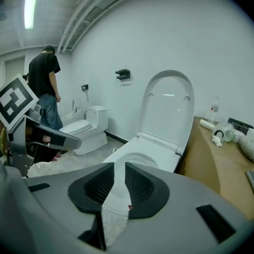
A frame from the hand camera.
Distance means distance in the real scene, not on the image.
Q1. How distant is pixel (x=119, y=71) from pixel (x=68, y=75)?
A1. Roughly 224.5 cm

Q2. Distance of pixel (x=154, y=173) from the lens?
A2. Roughly 7.5 cm

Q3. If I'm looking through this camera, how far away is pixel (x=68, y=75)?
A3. Roughly 171.2 cm

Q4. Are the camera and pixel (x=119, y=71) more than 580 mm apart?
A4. Yes

